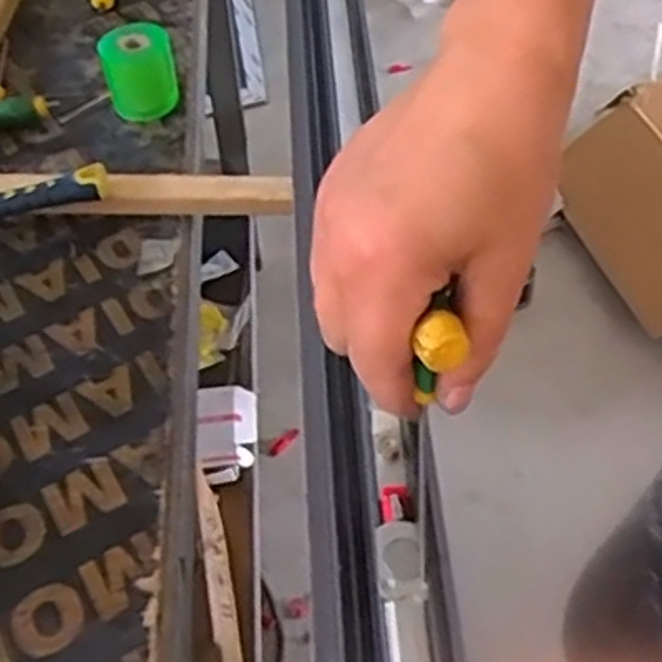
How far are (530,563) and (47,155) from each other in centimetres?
99.4

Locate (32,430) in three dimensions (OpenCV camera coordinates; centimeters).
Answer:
(-17.5, 5.6, 54.5)

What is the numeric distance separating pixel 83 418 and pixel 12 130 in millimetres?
291

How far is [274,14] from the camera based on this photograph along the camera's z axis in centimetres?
232.5

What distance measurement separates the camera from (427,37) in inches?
89.85

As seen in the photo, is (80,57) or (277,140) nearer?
(80,57)

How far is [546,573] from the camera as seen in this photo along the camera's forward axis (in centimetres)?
141.0

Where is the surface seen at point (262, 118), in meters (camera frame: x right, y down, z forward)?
(-0.161, -0.503, 2.127)

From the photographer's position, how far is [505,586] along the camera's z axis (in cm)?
140.8

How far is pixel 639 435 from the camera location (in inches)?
57.13

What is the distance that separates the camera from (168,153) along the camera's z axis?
2.265 feet

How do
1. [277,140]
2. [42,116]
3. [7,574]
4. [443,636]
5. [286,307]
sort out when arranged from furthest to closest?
[277,140] → [286,307] → [42,116] → [7,574] → [443,636]

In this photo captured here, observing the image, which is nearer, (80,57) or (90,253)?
(90,253)

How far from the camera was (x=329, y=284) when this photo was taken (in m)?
0.320

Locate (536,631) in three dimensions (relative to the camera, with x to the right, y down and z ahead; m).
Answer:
(0.283, 0.409, 1.377)

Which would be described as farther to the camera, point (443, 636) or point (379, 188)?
point (443, 636)

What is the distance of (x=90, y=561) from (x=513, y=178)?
0.316 meters

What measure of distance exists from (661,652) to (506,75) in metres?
0.510

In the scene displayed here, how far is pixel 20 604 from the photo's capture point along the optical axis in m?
0.481

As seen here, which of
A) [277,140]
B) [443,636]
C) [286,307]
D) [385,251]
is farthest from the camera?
[277,140]

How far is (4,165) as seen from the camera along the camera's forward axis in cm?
69.1

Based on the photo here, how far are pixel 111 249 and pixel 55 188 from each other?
0.058 metres

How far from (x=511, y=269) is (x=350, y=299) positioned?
0.178 feet
